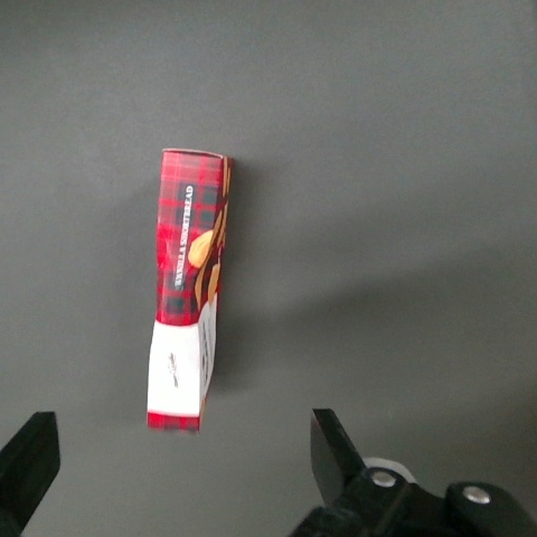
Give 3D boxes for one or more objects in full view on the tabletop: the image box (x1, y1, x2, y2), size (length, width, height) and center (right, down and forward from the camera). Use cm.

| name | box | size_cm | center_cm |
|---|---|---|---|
| red shortbread box | [148, 149, 230, 432] | [20.2, 4.4, 10.7] | [-6.0, 1.2, 34.7] |

